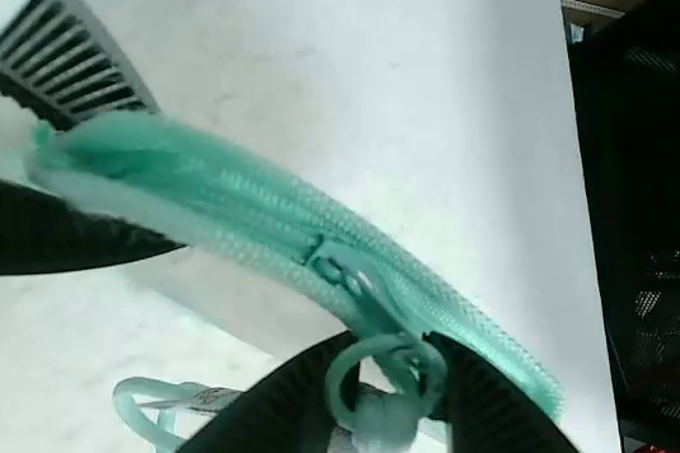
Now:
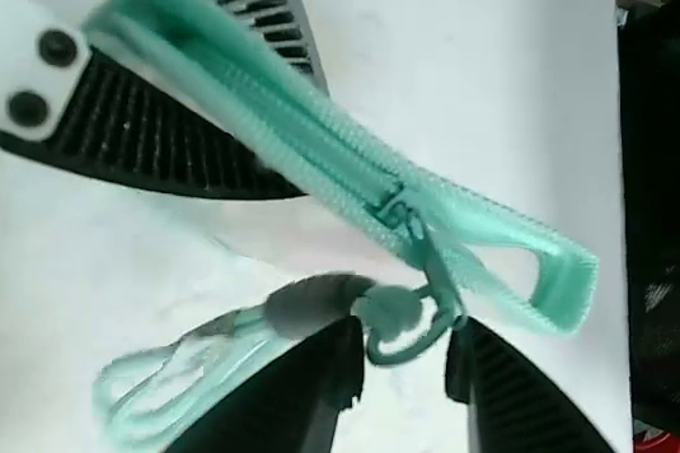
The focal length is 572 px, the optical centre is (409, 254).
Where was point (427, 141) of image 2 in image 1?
[385, 172]
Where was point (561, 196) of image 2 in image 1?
[534, 212]
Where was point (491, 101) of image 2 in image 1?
[450, 122]
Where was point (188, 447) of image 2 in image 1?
on the gripper
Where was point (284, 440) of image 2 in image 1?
on the gripper
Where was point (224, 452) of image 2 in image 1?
on the gripper
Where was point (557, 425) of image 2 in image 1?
on the gripper
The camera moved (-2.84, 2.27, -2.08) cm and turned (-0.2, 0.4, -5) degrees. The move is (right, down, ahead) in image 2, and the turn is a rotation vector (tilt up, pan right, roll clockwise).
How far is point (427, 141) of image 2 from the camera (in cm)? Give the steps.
In image 1: (385, 172)
Lens distortion: small
With the camera's turn undone = (385, 172) rotated by (0.2, -0.4, 5) degrees = (388, 168)
Disparity in x = 388 - 427 = -39 px
Pixels from centre = 388 - 409 = -21 px
Depth = (focal length * move right - pixels from centre * move ahead) / disparity = (572 * (-2.84) - (-21) * (-2.08)) / (-39) = (-1624.48 - 43.68) / (-39) = -1668.16 / (-39) = 42.8 cm
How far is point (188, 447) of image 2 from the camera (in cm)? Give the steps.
In image 1: it moves with the camera, so can't triangulate
Estimated depth ≈ 9.4 cm
